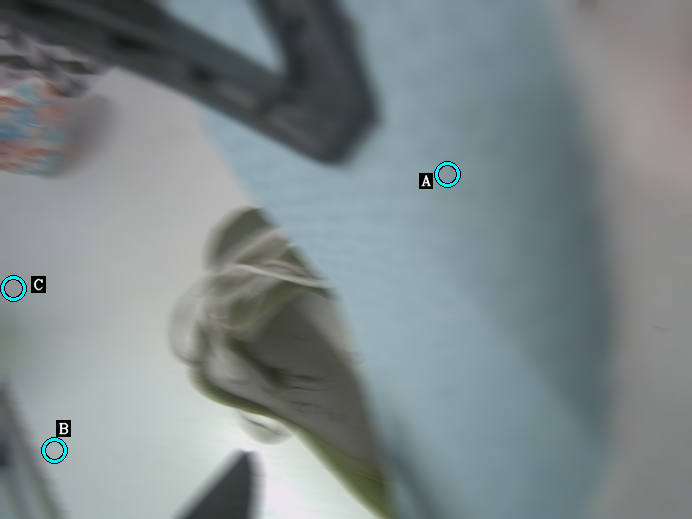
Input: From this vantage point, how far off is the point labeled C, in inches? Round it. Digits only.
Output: 13
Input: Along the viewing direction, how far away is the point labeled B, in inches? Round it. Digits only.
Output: 10
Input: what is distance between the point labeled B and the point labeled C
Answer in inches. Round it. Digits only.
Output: 7
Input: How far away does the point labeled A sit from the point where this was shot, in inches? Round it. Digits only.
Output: 2
